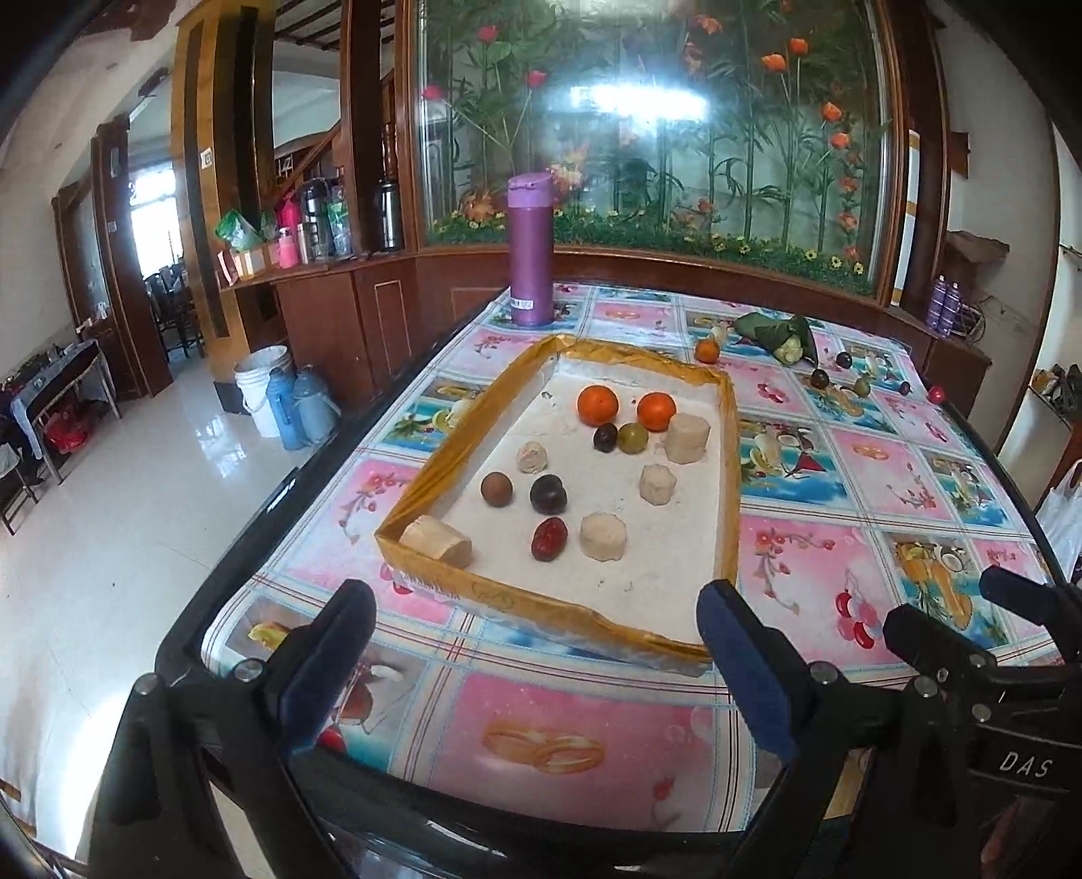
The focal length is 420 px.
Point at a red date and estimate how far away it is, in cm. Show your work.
Position in the image: (546, 539)
Endpoints: (532, 556), (564, 524)
Size in the image = √((564 − 532)² + (556 − 524)²) = 45 px
True size ≈ 2.8 cm
Distance from the camera = focal length × true size / size in the image = 420 × 2.8 / 45 = 26.1 cm
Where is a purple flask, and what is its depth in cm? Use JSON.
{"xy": [531, 249], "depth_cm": 51.2}
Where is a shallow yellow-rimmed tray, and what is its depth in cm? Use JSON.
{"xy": [729, 473], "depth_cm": 27.1}
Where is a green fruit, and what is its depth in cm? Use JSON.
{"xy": [632, 438], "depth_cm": 32.3}
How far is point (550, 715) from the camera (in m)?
0.168
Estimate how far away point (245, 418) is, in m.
1.929
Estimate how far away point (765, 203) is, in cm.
107.7
